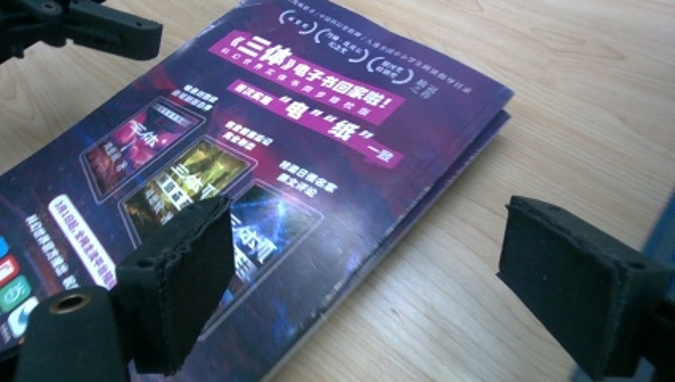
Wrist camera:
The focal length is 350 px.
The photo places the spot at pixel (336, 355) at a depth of 15.5 centimeters.
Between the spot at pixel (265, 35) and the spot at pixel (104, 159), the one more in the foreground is the spot at pixel (104, 159).
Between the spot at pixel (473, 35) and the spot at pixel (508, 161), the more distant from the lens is the spot at pixel (473, 35).
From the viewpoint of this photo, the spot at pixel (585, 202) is 17.5 centimeters away.
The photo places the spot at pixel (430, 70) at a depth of 19.2 centimeters.
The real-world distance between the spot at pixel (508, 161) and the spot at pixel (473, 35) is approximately 11.0 centimeters.
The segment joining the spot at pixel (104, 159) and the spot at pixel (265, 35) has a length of 12.2 centimeters.
